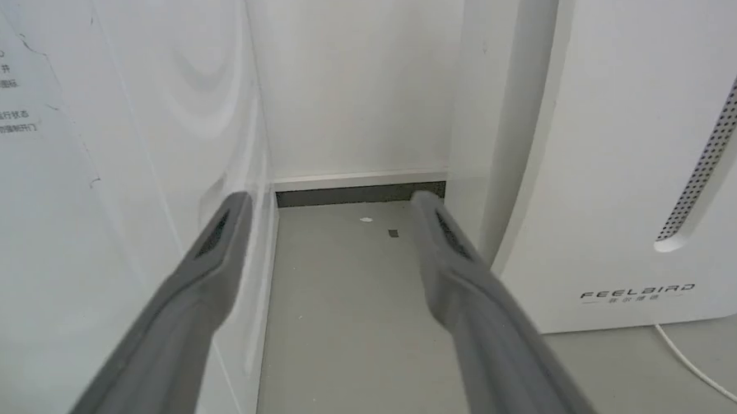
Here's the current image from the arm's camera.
How far is the washing machine seen at x=47, y=137 from where the picture was taken in m? Return JSON.
=> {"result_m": 0.166}
Roughly how much farther back than pixel x=576, y=24 is pixel x=259, y=22 in m? Return JSON.
=> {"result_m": 0.292}
Need depth of the white FEELBIRD appliance seen at x=663, y=137 from the camera. Answer in m. Return JSON.
=> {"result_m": 0.393}
how far is it pixel x=518, y=390 to the white FEELBIRD appliance seen at x=663, y=137
Answer in m. Return JSON.
=> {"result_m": 0.418}
What's the 3D distance pixel x=70, y=341 to the washing machine seen at x=47, y=137 in m? Return JSON.
=> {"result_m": 0.160}
